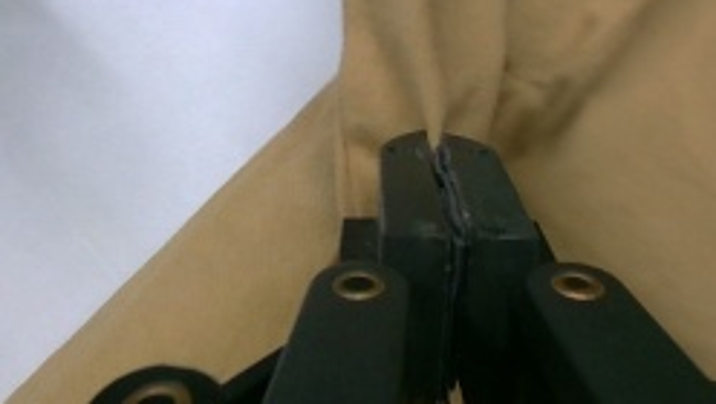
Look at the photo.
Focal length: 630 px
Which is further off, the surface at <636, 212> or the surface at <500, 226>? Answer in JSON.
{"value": "surface at <636, 212>"}
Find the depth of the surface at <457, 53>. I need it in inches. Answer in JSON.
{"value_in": 6.2}
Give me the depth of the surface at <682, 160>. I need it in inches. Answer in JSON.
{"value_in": 6.4}
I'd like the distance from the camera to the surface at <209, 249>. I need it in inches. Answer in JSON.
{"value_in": 6.4}
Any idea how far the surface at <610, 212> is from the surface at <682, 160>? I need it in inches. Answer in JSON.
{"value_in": 1.0}
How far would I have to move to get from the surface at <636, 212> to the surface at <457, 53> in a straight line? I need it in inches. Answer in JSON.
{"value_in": 2.4}
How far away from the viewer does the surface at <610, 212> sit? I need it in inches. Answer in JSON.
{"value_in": 6.3}
